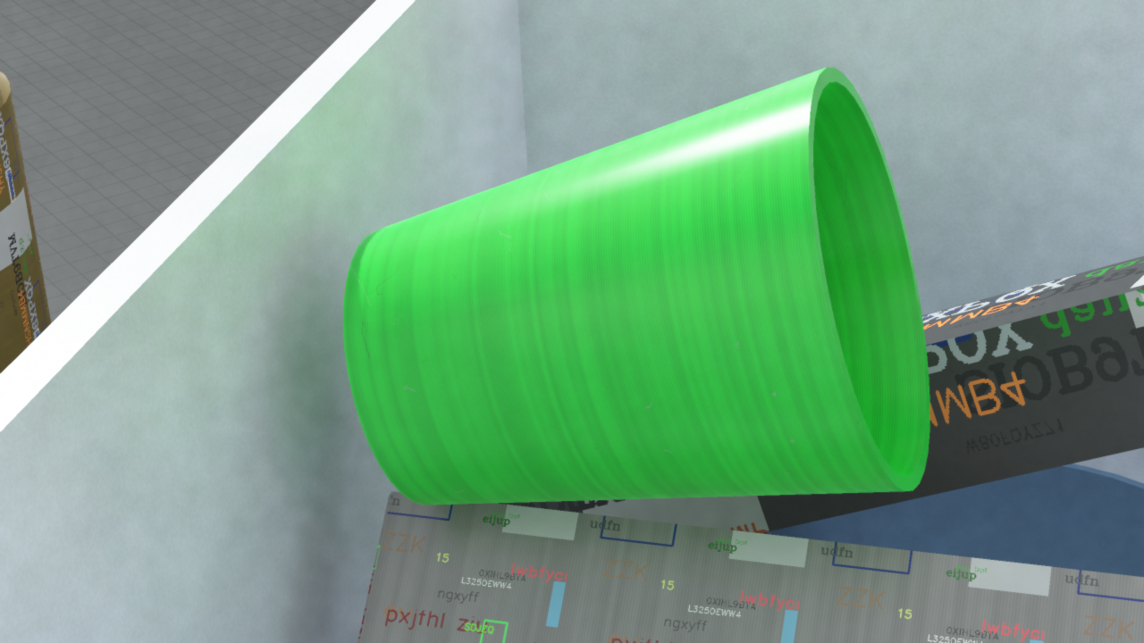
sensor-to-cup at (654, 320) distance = 17.0 in
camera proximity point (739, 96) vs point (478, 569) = point (478, 569)
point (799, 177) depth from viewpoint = 16.6 in
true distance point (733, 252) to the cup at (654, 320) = 0.8 in
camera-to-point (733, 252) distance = 16.7 in
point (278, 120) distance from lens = 19.0 in
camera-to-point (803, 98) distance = 17.2 in
